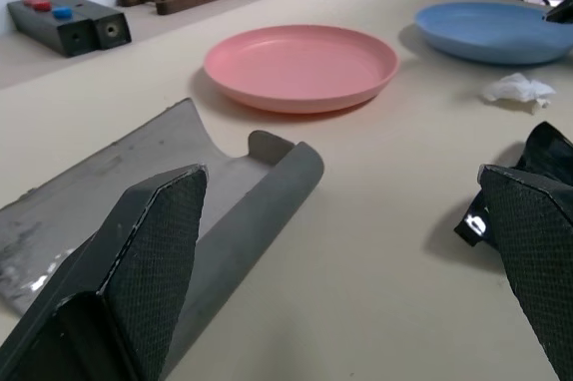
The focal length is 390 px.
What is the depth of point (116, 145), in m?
0.247
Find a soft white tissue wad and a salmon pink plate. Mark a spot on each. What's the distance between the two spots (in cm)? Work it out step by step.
Soft white tissue wad: pixel (514, 87), depth ~ 34.5 cm
Salmon pink plate: pixel (288, 69), depth ~ 41.4 cm
Difference across the image ~ 20.5 cm
Depth difference = 41.4 - 34.5 = 6.9 cm
Total distance = sqrt(difference across the image**2 + depth difference**2) = sqrt(20.5**2 + 6.9**2) = 21.6 cm
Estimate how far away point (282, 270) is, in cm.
20.4
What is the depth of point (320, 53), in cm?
44.8
